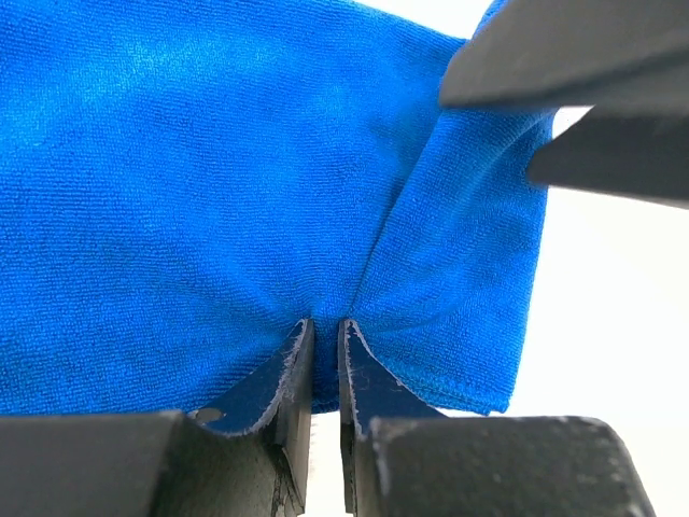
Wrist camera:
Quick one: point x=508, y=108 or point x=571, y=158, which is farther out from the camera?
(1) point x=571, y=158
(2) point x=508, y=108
1
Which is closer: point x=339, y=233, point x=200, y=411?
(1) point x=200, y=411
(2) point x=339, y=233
1
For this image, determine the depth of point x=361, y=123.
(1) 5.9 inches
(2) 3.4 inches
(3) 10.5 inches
1
